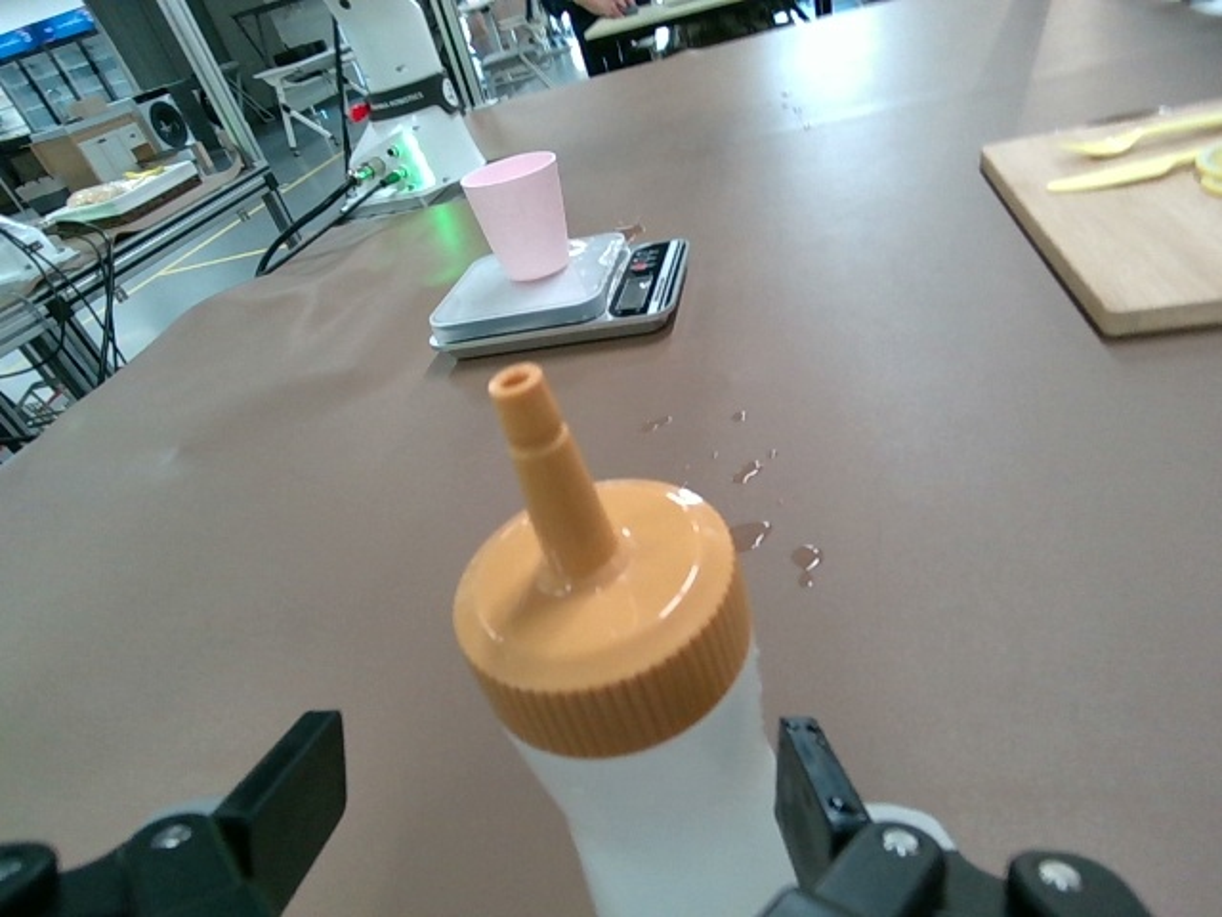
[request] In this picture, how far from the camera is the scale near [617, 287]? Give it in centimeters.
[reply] Measured from the camera, the scale near [617, 287] is 58.7 centimeters away.
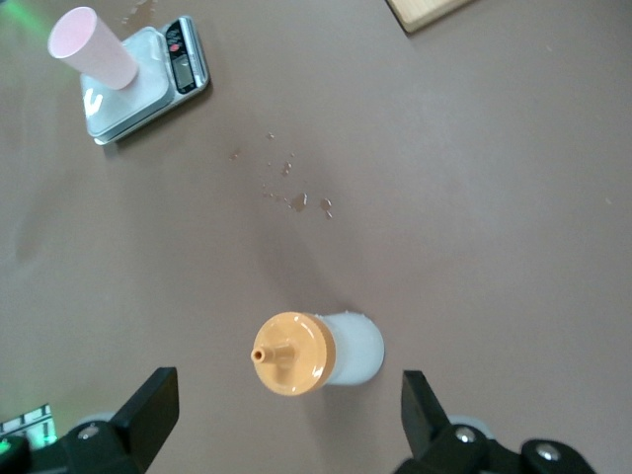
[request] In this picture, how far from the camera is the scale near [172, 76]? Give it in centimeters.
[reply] Measured from the camera, the scale near [172, 76] is 54.6 centimeters away.
